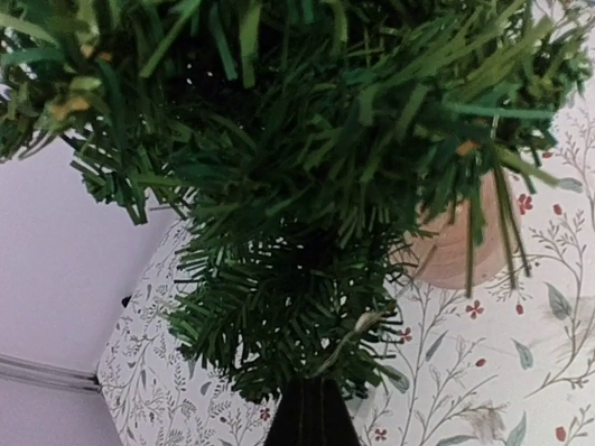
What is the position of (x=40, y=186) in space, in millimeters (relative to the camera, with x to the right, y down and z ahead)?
(-365, -46, 459)

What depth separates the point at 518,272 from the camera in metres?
0.258

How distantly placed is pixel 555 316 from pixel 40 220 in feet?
2.031

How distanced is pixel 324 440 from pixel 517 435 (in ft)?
0.783

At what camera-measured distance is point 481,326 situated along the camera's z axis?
262 millimetres

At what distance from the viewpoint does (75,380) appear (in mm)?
598

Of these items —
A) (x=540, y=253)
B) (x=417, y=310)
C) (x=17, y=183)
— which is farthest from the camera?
(x=17, y=183)

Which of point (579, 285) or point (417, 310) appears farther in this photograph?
point (417, 310)

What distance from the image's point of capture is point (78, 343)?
59.4cm

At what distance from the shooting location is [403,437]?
26.7 cm

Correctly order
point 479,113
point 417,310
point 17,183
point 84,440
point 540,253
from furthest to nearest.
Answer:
point 84,440 → point 17,183 → point 417,310 → point 540,253 → point 479,113

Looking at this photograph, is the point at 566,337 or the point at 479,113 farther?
the point at 566,337

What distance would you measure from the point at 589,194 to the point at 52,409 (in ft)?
2.586

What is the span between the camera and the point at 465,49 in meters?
0.072

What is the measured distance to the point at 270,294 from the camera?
139mm

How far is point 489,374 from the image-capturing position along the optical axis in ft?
0.806

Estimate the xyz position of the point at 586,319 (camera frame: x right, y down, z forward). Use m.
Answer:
(0.204, 0.072, 0.212)

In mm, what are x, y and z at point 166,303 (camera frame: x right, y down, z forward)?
(-188, 116, 522)

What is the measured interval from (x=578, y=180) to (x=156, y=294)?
0.547 meters

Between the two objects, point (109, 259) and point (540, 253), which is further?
point (109, 259)

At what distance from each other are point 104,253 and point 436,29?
0.607 meters

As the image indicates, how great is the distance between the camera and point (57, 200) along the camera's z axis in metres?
0.482

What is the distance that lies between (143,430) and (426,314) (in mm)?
429
